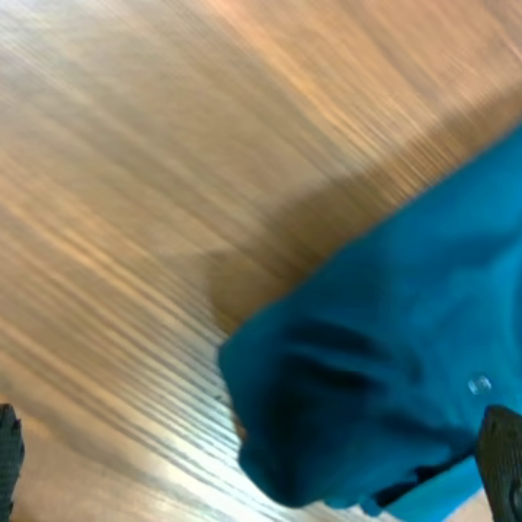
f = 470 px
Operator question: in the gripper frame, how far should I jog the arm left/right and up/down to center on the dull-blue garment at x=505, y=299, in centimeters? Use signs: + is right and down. [14.4, 6.4]
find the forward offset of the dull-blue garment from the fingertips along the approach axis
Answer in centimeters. 16.0
